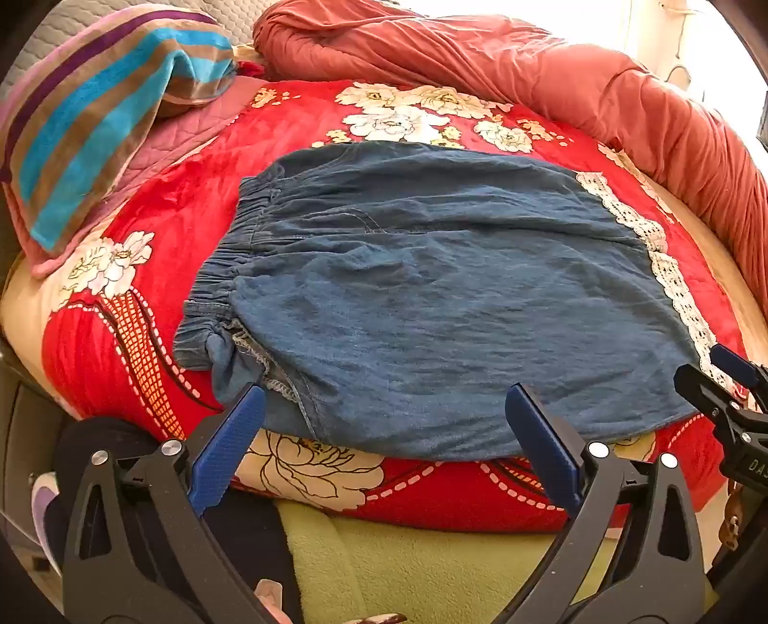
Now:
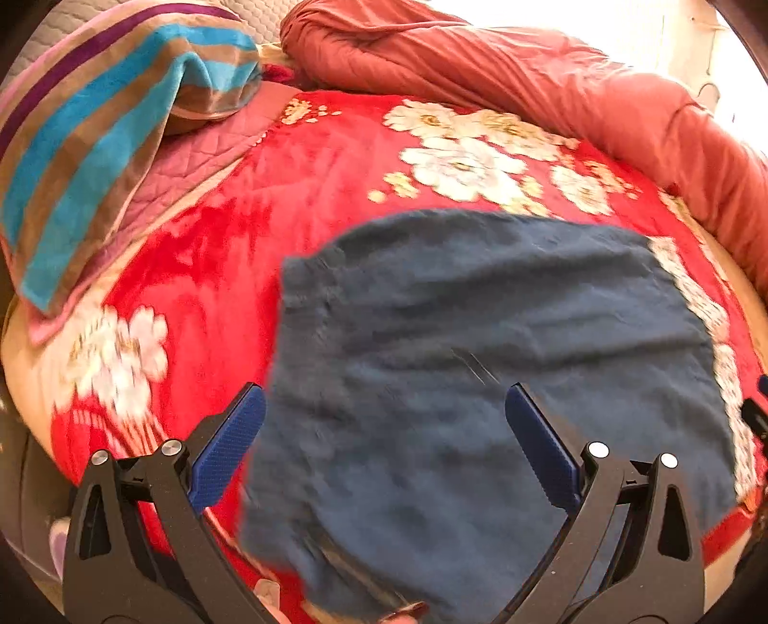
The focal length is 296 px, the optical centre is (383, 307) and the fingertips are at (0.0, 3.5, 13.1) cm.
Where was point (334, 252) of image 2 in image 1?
[277, 168]
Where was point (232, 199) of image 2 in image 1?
[208, 156]
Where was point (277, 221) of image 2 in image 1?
[241, 165]
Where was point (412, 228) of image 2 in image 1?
[334, 153]
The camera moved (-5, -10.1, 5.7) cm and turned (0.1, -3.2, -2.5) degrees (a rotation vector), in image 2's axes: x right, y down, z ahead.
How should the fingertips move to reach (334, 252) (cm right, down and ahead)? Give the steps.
Same point in image 1: (277, 168)
Lens distortion: too large to triangulate
Depth by eye ≈ 20.9 cm
Right of the camera = (x - centre x) · depth / focal length = (334 - 383) · 20.9 / 296 = -3.5 cm
Down from the camera = (y - centre y) · depth / focal length = (252 - 307) · 20.9 / 296 = -3.9 cm
Offset = (right, down, depth) - fingertips = (-3.5, -3.9, 20.9) - (0.0, 3.5, 13.1) = (-3.5, -7.4, 7.8) cm
Between the fingers? no
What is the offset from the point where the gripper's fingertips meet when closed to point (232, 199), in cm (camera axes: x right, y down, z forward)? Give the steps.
Same point in image 1: (208, 156)
Lens distortion: too large to triangulate
Depth by eye ≈ 26.8 cm
Right of the camera ≈ -16.0 cm
Down from the camera ≈ -11.4 cm
Offset = (right, down, depth) - fingertips = (-16.0, -11.4, 26.8) - (0.0, 3.5, 13.1) = (-16.0, -14.9, 13.7) cm
Between the fingers? no
